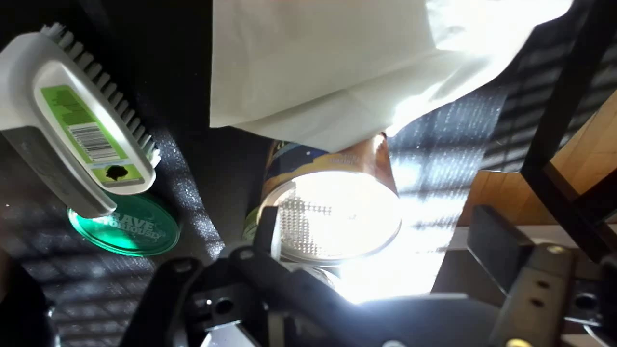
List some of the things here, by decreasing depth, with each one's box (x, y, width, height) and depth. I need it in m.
- green round lid: [68, 194, 112, 62], 0.303 m
- metal can: [257, 134, 144, 132], 0.202 m
- white paper bag: [210, 0, 361, 151], 0.197 m

